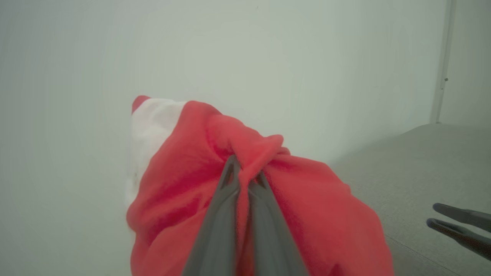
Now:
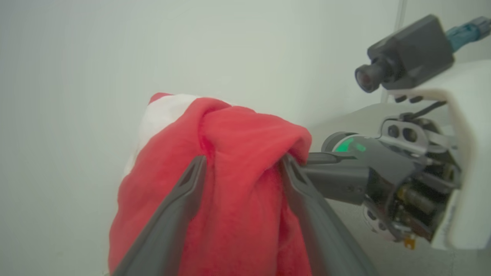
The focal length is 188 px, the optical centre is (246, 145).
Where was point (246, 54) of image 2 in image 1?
[286, 76]
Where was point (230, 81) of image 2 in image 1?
[270, 103]
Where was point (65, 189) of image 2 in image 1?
[120, 210]
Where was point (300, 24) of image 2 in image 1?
[341, 41]
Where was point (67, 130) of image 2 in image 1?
[124, 156]
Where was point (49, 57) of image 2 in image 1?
[112, 93]
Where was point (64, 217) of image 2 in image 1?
[117, 235]
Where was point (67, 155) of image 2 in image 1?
[123, 178]
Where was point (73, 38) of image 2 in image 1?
[132, 74]
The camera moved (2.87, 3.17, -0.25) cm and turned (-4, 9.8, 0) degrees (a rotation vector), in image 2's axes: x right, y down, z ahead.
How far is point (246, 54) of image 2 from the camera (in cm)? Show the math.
Same point in image 1: (286, 76)
Lens distortion: small
Without the rotation = (286, 76) rotated by (4, -9.8, 0) degrees = (254, 62)
Disparity in x = 254 - 246 = 8 px, too small to triangulate
Depth ~ 65.2 cm
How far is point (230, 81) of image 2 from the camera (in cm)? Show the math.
Same point in image 1: (270, 103)
Lens distortion: small
Without the rotation = (270, 103) rotated by (4, -9.8, 0) degrees = (238, 89)
Disparity in x = 238 - 230 = 8 px, too small to triangulate
Depth ~ 64.6 cm
